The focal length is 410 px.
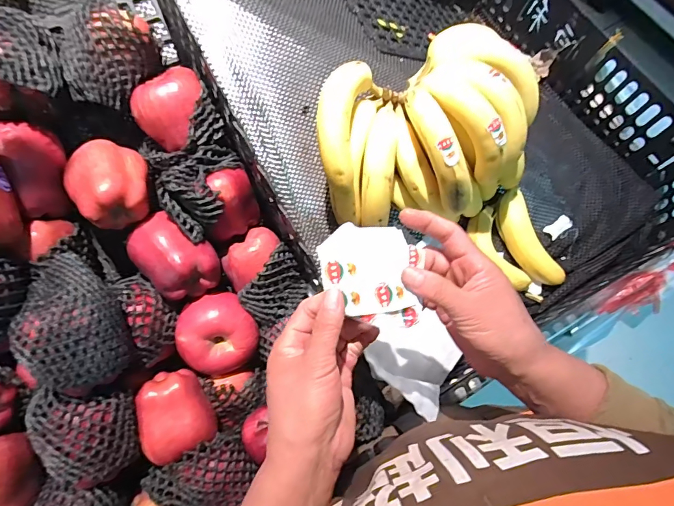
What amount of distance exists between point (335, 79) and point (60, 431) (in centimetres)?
45.1

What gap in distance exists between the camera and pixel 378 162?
493 millimetres

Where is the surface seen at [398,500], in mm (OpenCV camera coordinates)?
(33, 132, 214)

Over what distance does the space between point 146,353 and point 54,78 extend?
29.2 cm

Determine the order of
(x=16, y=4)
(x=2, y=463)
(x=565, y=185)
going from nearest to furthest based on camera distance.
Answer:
(x=2, y=463), (x=16, y=4), (x=565, y=185)

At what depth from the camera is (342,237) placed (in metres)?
0.344

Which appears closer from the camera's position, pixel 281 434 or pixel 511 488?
pixel 511 488

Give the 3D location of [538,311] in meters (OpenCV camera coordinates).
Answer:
(0.332, 0.097, 0.655)

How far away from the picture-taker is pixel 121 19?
41.5 centimetres

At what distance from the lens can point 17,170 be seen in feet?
1.362

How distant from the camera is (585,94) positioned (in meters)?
0.838

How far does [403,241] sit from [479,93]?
0.799ft

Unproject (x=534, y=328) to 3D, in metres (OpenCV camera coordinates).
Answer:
(0.157, 0.060, 0.315)

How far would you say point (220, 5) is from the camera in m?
0.511

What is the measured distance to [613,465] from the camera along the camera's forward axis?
0.675 ft

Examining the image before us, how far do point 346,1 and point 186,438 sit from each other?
648mm

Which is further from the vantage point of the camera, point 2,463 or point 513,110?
point 513,110

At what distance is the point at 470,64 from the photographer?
1.559 ft

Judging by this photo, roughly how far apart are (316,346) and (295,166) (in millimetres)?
319

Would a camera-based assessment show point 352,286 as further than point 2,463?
No

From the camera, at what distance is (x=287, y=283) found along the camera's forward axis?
47.7 cm

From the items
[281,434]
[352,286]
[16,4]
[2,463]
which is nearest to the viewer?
[281,434]

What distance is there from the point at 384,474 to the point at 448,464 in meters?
0.045
